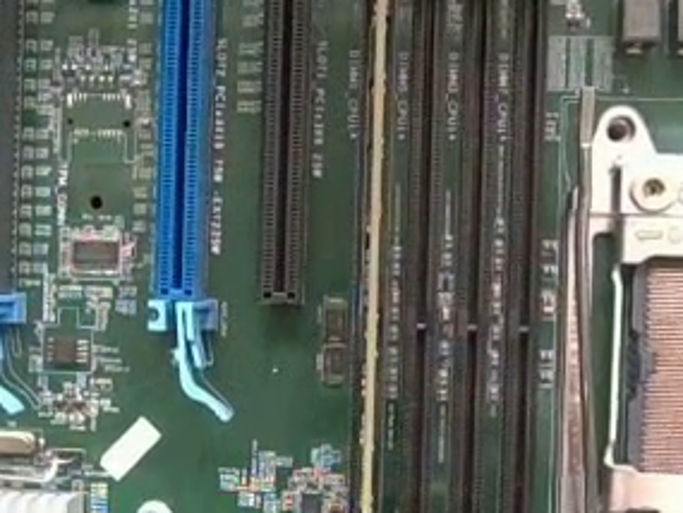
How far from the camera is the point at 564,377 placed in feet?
0.62

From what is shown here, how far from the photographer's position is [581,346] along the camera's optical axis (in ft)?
0.61

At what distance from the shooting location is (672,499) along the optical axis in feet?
0.60

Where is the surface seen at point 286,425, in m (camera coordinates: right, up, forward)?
(-0.011, -0.035, 0.193)

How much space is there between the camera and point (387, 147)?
192mm

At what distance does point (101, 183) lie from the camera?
0.20 meters

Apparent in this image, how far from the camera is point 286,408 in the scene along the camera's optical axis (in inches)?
7.59

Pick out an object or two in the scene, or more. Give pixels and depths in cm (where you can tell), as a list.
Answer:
- motherboard (116, 145): 19.7 cm
- ram (379, 228)

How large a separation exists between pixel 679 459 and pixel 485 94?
0.269ft

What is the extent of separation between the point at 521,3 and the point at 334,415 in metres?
0.09

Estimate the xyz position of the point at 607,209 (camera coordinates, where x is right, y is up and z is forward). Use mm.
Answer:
(53, 9, 190)

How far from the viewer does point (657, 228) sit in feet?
0.61

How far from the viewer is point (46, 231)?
19.7cm

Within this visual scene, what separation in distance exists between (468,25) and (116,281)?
0.292 feet

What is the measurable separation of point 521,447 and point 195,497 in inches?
2.65
